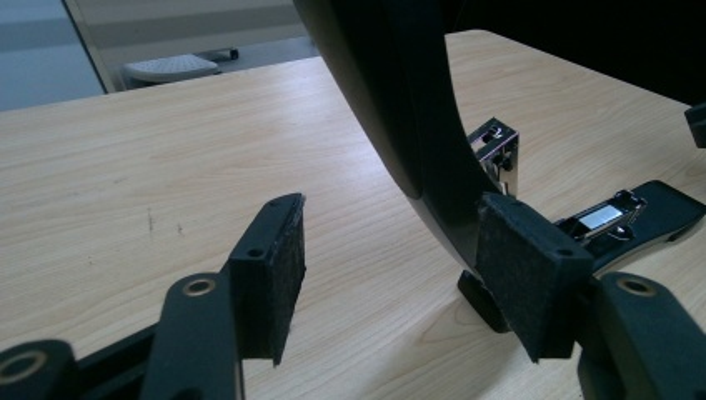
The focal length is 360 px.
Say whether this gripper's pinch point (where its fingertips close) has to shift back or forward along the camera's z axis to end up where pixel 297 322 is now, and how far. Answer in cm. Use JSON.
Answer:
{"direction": "forward", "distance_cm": 11.9}

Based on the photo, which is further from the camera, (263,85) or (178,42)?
(178,42)

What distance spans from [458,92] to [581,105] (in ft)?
0.525

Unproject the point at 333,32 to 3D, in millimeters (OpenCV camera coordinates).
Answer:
(-5, -41, 89)

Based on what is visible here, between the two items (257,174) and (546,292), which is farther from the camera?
(257,174)

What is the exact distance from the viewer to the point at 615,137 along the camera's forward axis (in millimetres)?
414

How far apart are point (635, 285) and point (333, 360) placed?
18.1cm

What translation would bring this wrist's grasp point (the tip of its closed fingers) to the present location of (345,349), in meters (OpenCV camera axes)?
(-0.015, 0.083, 0.106)

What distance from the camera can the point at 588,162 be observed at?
0.375m

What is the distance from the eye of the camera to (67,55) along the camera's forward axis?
112.2 centimetres

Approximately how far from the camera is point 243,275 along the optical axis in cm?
7.1

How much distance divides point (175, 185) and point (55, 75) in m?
1.176

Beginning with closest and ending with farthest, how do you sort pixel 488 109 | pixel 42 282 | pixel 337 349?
pixel 337 349, pixel 42 282, pixel 488 109

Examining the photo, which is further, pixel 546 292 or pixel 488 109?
pixel 488 109

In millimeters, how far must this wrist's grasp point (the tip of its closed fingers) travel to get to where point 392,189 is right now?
224

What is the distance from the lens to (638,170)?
0.366 m

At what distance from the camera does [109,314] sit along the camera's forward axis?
233mm

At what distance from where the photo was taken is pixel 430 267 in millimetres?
268

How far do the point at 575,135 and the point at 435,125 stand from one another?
0.387m

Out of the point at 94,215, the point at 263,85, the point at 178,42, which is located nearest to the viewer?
the point at 94,215

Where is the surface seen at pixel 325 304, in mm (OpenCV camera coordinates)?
(-19, 70, 243)

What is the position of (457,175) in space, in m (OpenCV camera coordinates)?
(0.033, -0.008, 0.116)

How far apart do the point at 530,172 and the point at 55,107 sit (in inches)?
21.81

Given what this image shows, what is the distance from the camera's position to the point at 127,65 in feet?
5.755

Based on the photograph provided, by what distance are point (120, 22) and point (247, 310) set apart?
1.467m

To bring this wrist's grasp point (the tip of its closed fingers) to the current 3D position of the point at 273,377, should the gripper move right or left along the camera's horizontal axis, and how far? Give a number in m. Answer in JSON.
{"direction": "left", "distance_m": 0.055}

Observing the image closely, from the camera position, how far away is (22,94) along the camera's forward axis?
1115 millimetres
